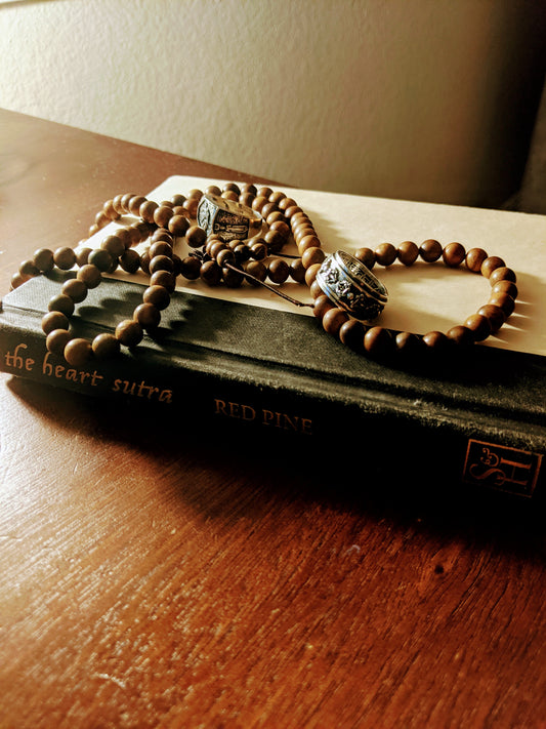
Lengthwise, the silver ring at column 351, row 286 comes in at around 0.9 in.
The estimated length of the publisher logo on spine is 0.8 in.
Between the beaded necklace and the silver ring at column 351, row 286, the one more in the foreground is the silver ring.
